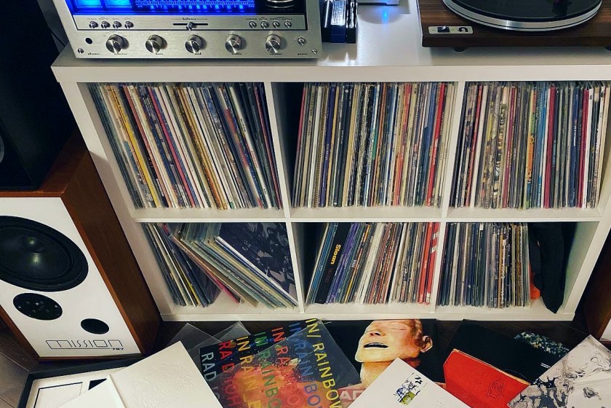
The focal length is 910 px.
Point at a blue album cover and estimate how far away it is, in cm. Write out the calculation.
Position in the image: (262, 249)
Edge pixels: (223, 223), (294, 281)
Size in the image = √((294 - 223)² + (281 - 223)²) = 92 px
Actual size ≈ 23.2 cm
Depth = focal length × actual size / size in the image = 910 × 23.2 / 92 = 229.5 cm
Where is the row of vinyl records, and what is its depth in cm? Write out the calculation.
Position in the image: (358, 143)
Edge pixels: (111, 143), (602, 147)
Size in the image = √((602 - 111)² + (147 - 143)²) = 491 px
Actual size ≈ 111.9 cm
Depth = focal length × actual size / size in the image = 910 × 111.9 / 491 = 207.4 cm
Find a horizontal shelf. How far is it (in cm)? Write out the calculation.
Position in the image: (362, 312)
Edge pixels: (161, 315), (572, 312)
Size in the image = √((572 - 161)² + (315 - 312)²) = 411 px
Actual size ≈ 107.9 cm
Depth = focal length × actual size / size in the image = 910 × 107.9 / 411 = 238.9 cm
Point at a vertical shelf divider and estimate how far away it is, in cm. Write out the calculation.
Position in the image: (447, 190)
Edge pixels: (432, 310), (460, 81)
Size in the image = √((460 - 432)² + (310 - 81)²) = 231 px
Actual size ≈ 52.5 cm
Depth = focal length × actual size / size in the image = 910 × 52.5 / 231 = 206.8 cm
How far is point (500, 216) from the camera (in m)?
2.186
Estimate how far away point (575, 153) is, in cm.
210.0
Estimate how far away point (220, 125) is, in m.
2.033
